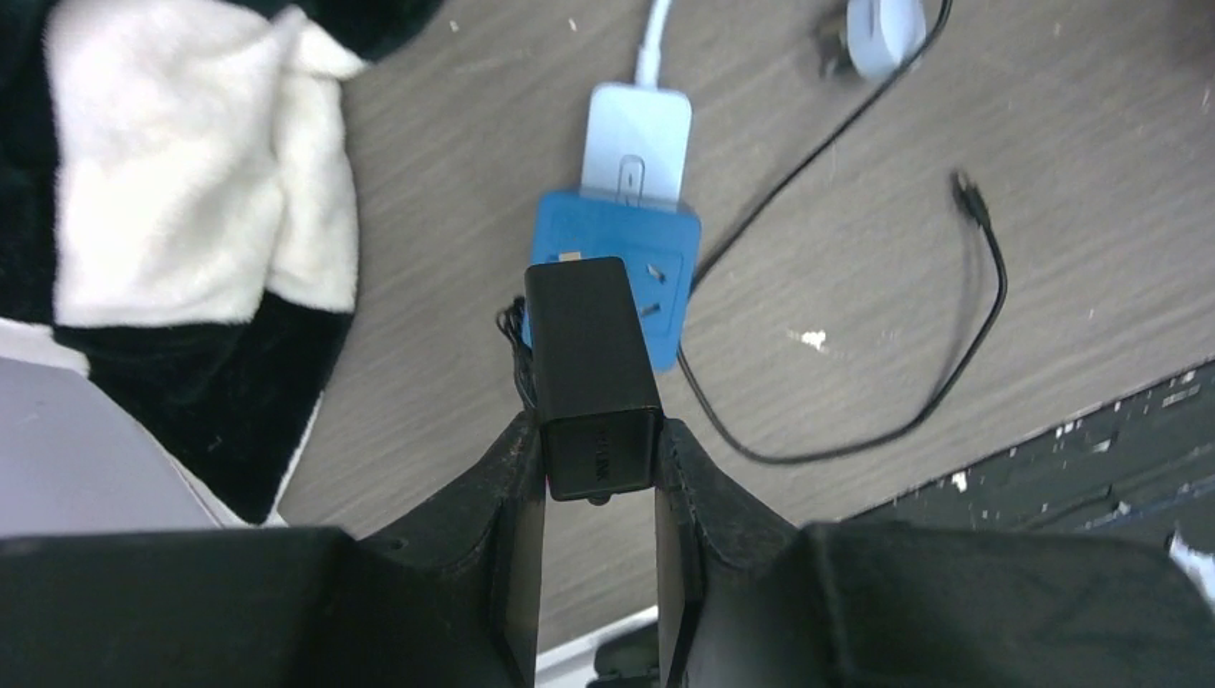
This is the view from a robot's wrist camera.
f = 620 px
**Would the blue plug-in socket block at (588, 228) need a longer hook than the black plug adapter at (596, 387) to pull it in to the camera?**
yes

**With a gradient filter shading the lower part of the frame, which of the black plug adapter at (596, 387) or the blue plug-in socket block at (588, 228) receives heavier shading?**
the black plug adapter

